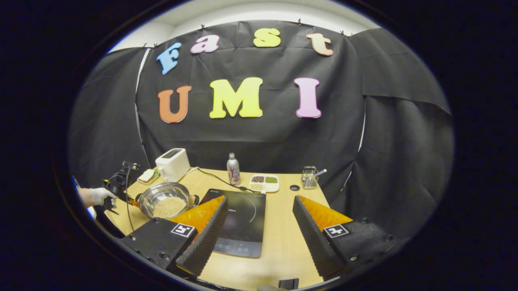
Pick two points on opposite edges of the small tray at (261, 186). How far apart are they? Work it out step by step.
True span: about 15.5 cm
Edge pixels: (249, 183), (279, 183)
Span in the image = 279 - 249 = 30 px
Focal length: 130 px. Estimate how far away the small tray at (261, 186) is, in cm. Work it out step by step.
Depth = focal length * true span / span in the image = 130 * 15.5 / 30 = 67.2 cm
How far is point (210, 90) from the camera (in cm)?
72.8
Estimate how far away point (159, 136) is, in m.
0.826
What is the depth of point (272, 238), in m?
0.338
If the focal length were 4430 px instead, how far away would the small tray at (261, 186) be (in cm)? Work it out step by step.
Depth = focal length * true span / span in the image = 4430 * 15.5 / 30 = 2288.8 cm
